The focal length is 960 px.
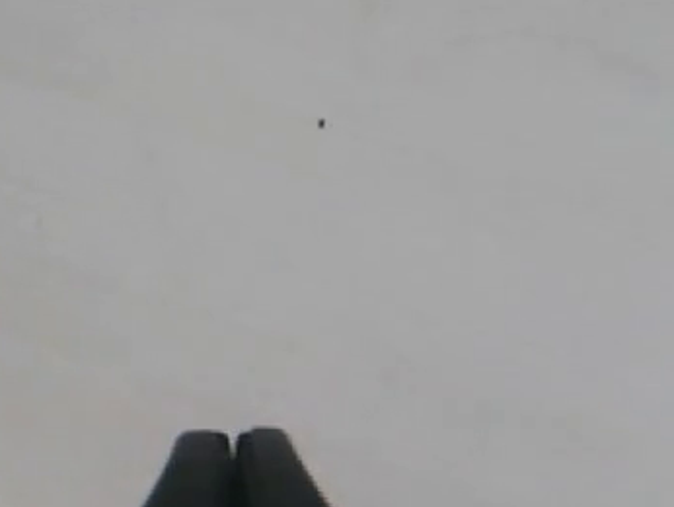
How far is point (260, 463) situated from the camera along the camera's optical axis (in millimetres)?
105

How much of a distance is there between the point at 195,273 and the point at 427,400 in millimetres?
53

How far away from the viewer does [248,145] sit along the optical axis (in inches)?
7.28

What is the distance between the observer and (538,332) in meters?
0.198

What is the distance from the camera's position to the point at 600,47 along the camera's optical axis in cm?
19.0

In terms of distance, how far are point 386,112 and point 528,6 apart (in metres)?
0.033

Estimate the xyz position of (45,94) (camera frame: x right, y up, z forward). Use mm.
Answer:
(-56, 30, 178)

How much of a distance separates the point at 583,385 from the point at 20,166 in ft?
0.393

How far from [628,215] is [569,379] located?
0.034 m

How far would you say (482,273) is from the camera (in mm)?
195

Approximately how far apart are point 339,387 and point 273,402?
14mm

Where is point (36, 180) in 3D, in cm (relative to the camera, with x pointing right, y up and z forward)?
(-5.8, 1.4, 18.1)

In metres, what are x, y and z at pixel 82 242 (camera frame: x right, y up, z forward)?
(-0.050, 0.002, 0.184)

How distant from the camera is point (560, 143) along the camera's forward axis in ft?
0.631

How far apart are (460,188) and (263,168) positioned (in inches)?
1.52

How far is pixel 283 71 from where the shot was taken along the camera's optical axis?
0.183 m

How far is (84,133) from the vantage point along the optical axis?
18.0 cm

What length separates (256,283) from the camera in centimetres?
18.9
